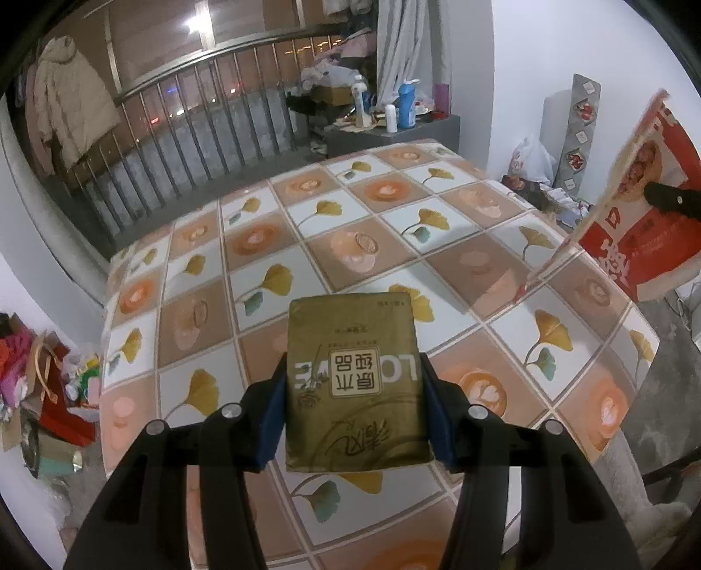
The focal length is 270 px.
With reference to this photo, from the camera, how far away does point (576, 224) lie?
98.0cm

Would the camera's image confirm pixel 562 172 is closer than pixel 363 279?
No

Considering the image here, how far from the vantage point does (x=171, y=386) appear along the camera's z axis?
205 mm

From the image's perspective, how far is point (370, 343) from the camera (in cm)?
10.4

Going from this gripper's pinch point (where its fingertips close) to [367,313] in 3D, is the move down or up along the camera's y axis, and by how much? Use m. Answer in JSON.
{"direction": "up", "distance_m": 0.027}

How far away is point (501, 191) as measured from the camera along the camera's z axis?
35.4 cm

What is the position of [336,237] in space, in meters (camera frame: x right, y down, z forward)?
(-0.017, -0.068, 0.317)

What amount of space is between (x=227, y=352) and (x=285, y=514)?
0.492ft

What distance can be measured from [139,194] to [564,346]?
2.472m

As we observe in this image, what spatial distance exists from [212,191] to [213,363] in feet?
6.413

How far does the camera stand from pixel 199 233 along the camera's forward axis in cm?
37.6

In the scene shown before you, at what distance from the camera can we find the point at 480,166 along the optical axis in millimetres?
1173

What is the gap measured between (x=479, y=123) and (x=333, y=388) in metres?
1.421

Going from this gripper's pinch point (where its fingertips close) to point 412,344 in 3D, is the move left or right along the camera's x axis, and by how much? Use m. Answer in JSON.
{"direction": "right", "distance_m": 0.025}

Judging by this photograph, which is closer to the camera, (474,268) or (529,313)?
(529,313)

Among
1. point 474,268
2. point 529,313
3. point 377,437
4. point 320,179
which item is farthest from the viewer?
point 320,179

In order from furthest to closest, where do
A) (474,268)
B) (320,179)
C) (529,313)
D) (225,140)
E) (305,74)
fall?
(225,140) > (305,74) > (320,179) > (474,268) > (529,313)

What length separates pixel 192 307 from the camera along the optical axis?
0.887 feet

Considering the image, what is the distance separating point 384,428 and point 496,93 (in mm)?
1406

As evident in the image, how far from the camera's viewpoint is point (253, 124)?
174.5 centimetres

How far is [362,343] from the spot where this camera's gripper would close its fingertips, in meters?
0.032

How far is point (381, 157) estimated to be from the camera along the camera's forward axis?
0.463 metres

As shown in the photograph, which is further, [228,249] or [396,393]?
[228,249]

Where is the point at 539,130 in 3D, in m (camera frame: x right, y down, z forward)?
(1.143, -1.001, 1.115)

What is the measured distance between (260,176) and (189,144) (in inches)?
27.15

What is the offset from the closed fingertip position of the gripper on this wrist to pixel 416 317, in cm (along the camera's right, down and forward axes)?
(5.7, -1.5, 9.9)

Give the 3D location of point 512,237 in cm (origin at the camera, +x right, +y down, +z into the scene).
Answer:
(19.8, -7.0, 28.4)
